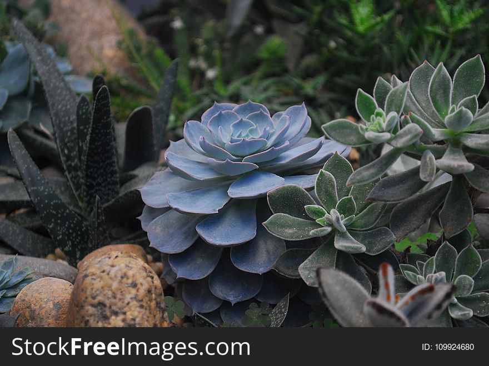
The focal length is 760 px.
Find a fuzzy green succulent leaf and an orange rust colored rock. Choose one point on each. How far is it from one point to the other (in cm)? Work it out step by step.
Fuzzy green succulent leaf: pixel (456, 209), depth ~ 48.3 cm
Orange rust colored rock: pixel (116, 294), depth ~ 46.9 cm
Offset in the image plane ~ 22.1 cm
Depth offset = 48.3 - 46.9 = 1.4 cm
Straight-line distance = sqrt(offset in the image plane**2 + depth offset**2) = sqrt(22.1**2 + 1.4**2) = 22.1 cm
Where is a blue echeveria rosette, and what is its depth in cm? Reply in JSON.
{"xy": [228, 201], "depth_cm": 54.2}
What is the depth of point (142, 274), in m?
0.48
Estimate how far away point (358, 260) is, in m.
0.51
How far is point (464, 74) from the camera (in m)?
0.50
